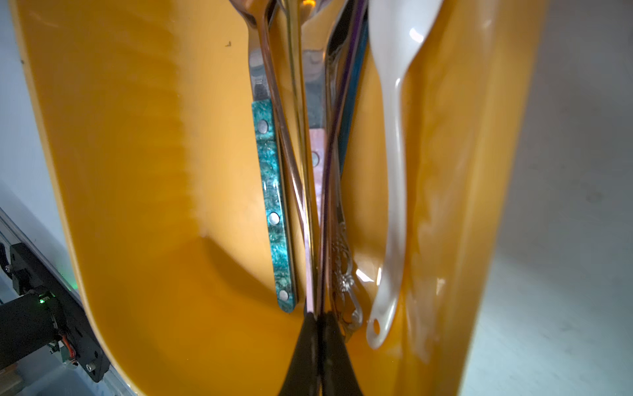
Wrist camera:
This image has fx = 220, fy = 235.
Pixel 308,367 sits 65 millimeters from the camera.
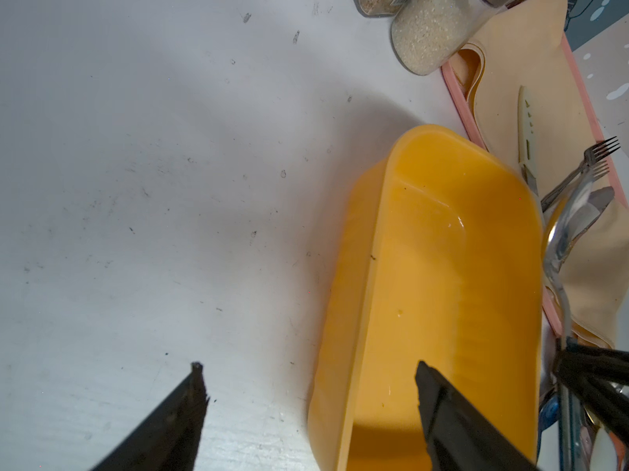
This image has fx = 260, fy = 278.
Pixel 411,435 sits 226 millimeters from the camera.
